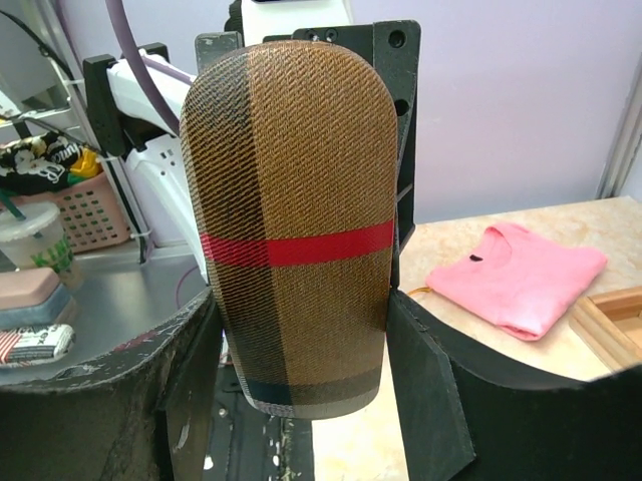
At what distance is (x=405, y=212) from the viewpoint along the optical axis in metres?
0.20

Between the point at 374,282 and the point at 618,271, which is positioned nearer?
the point at 374,282

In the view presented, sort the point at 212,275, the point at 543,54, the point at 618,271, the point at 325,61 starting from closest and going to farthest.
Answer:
1. the point at 325,61
2. the point at 212,275
3. the point at 618,271
4. the point at 543,54

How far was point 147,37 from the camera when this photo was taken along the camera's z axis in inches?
25.17

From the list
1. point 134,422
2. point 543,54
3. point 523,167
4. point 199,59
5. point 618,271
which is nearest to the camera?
point 134,422

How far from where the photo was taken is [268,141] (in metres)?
0.10

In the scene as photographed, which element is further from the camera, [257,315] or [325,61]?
[257,315]

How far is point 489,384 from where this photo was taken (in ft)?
0.21

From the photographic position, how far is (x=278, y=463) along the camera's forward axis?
18.19 inches

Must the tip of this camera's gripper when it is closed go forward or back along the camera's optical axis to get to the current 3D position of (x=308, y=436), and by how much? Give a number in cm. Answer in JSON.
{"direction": "forward", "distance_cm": 34.1}

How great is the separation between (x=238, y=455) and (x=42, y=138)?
0.69 m

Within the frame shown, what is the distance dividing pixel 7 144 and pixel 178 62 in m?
0.35

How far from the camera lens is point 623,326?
55.5 centimetres

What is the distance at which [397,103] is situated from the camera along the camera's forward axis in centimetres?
17.9

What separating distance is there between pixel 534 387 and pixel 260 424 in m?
0.51

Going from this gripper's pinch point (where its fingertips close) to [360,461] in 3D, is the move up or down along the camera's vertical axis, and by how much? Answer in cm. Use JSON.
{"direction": "down", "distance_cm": 23.3}

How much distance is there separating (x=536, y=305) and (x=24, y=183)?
35.51 inches

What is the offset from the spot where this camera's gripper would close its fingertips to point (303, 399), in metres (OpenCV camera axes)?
(-0.003, 0.040, 0.004)

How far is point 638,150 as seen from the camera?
788 millimetres

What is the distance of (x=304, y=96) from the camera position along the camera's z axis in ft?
0.33

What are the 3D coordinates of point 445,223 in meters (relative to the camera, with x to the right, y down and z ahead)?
(0.262, -0.042, 0.823)

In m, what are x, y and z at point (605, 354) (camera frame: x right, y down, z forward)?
(0.374, 0.145, 0.511)

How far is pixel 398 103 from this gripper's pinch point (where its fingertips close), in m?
0.10

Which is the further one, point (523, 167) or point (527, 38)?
point (523, 167)

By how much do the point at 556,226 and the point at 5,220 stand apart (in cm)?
101.0

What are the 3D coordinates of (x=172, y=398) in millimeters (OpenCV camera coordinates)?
(-33, 34, 87)

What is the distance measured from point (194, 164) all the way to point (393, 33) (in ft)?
0.40
